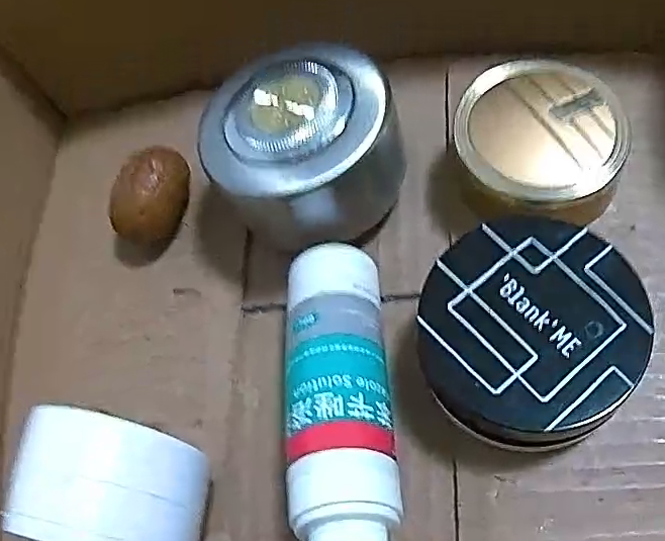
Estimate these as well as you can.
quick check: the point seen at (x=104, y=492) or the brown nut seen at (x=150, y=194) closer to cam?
the point seen at (x=104, y=492)
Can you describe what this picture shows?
It shows several small containers, a bottle and a brown oval object spread out inside a cardboard box.
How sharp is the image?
Somewhat soft and grainy
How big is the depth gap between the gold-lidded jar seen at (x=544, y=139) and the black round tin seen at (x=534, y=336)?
2.8 cm
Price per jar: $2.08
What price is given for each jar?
The price given is $2.08 per jar.
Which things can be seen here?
A brown oval object, a silver round container, a gold-lidded jar, a black round case, a white bottle with a teal and red label, and a white round object.
